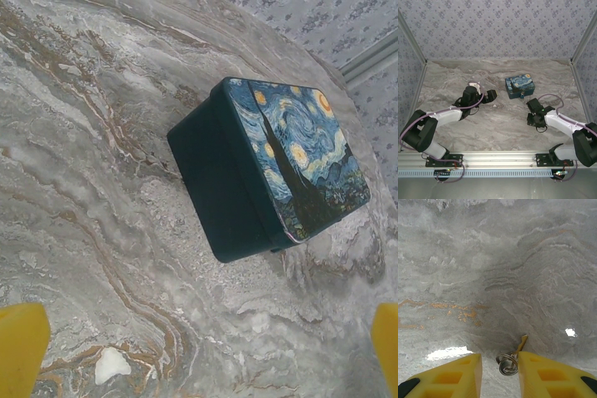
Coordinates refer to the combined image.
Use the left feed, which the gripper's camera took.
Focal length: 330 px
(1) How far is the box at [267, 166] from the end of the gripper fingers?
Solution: Around 14.9 cm, I'd say.
